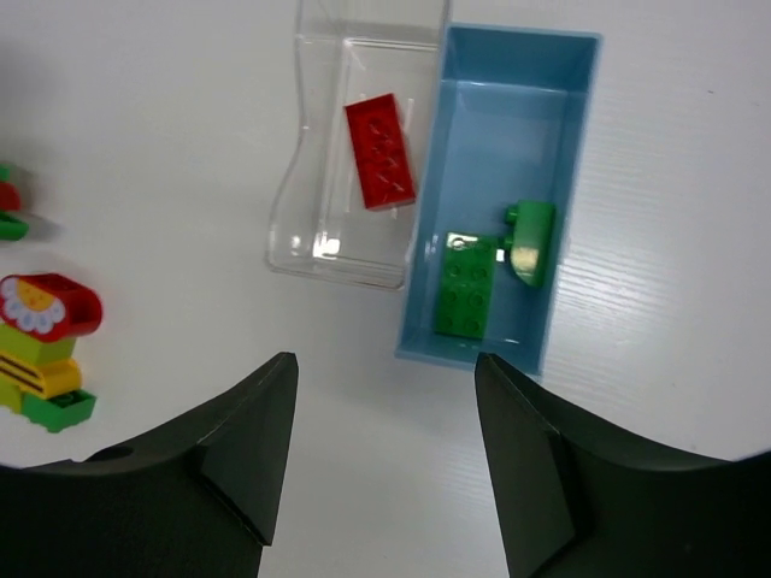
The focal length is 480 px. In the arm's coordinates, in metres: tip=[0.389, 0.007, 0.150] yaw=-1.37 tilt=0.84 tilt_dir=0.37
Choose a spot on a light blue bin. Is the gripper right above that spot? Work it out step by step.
Light blue bin: pixel (507, 133)
Going straight down, the gripper lands at: (432, 322)
Gap right in the picture ≈ 0.046 m
Gap up in the picture ≈ 0.117 m
Picture right, in the arm's axes = (cos(yaw), sin(yaw)) = (cos(-1.37), sin(-1.37)) = (0.199, -0.980)
Picture up, in the arm's axes = (-sin(yaw), cos(yaw)) = (0.980, 0.199)
Move = gap right * picture right + gap up * picture up = 0.046 * (0.199, -0.980) + 0.117 * (0.980, 0.199) = (0.124, -0.022) m
Target = tip + move = (0.389, 0.007) + (0.124, -0.022) = (0.513, -0.015) m
Distance to move = sqrt(0.124^2 + (-0.022)^2) = 0.126 m
Lined up (within 0.02 m)? 0.126 >= 0.02, so no
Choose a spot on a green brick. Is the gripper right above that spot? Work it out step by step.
Green brick: pixel (68, 410)
Going straight down, the gripper lands at: (432, 322)
Gap right in the picture ≈ -0.261 m
Gap up in the picture ≈ -0.066 m
Picture right, in the arm's axes = (cos(yaw), sin(yaw)) = (cos(-1.37), sin(-1.37)) = (0.199, -0.980)
Picture up, in the arm's axes = (-sin(yaw), cos(yaw)) = (0.980, 0.199)
Move = gap right * picture right + gap up * picture up = -0.261 * (0.199, -0.980) + (-0.066) * (0.980, 0.199) = (-0.117, 0.243) m
Target = tip + move = (0.389, 0.007) + (-0.117, 0.243) = (0.272, 0.250) m
Distance to move = sqrt((-0.117)^2 + 0.243^2) = 0.270 m
Lined up (within 0.02 m)? 0.270 >= 0.02, so no
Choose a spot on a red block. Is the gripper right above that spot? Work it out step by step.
Red block: pixel (374, 119)
Going straight down, the gripper lands at: (432, 322)
Gap right in the picture ≈ -0.033 m
Gap up in the picture ≈ 0.123 m
Picture right, in the arm's axes = (cos(yaw), sin(yaw)) = (cos(-1.37), sin(-1.37)) = (0.199, -0.980)
Picture up, in the arm's axes = (-sin(yaw), cos(yaw)) = (0.980, 0.199)
Move = gap right * picture right + gap up * picture up = -0.033 * (0.199, -0.980) + 0.123 * (0.980, 0.199) = (0.114, 0.057) m
Target = tip + move = (0.389, 0.007) + (0.114, 0.057) = (0.503, 0.064) m
Distance to move = sqrt(0.114^2 + 0.057^2) = 0.127 m
Lined up (within 0.02 m)? 0.127 >= 0.02, so no
